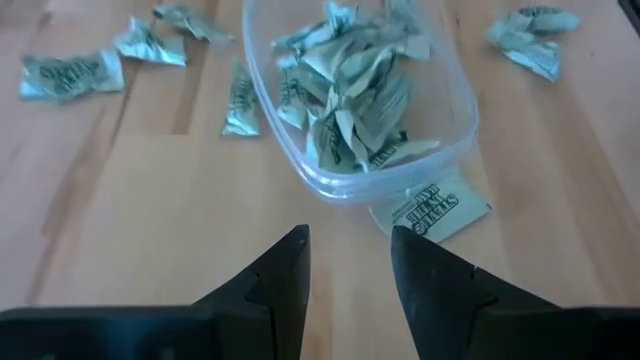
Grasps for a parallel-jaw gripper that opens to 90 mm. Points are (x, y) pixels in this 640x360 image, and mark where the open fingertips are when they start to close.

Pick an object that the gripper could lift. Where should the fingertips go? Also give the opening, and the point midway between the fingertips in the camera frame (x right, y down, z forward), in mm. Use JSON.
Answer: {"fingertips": [[464, 30], [579, 80]], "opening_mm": 83, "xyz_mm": [138, -90, 225]}

